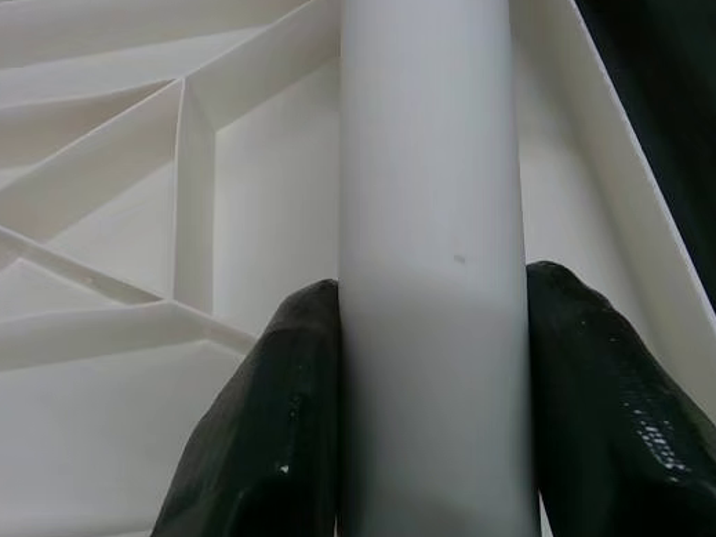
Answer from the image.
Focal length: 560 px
> How far away from the viewer does the surface at 411,387 sit in meters?
0.073 meters
> Say how far the surface at 438,180 is from the surface at 483,104. [meters]
0.016 meters
> Can you estimate how far the surface at 460,236 is from the surface at 420,487 in meters?
0.034 meters
> In three-dimensional space, how far apart are the surface at 351,159 and the surface at 411,387 in meters?
0.037 meters
> Has the surface at 483,104 got more than 0.04 meters of space between it and the camera? Reply YES or NO.
YES
> What is the depth value of the surface at 420,487 in meters?
0.070 meters
